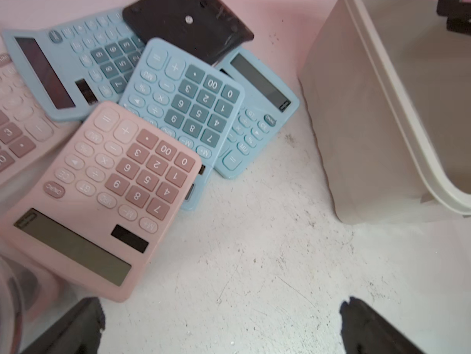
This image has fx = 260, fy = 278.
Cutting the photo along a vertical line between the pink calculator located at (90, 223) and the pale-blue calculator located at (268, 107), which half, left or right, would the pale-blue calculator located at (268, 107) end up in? right
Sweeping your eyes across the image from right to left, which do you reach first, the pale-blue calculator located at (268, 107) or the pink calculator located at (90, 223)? the pale-blue calculator
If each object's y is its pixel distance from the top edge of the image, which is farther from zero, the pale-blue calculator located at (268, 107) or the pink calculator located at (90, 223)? the pink calculator
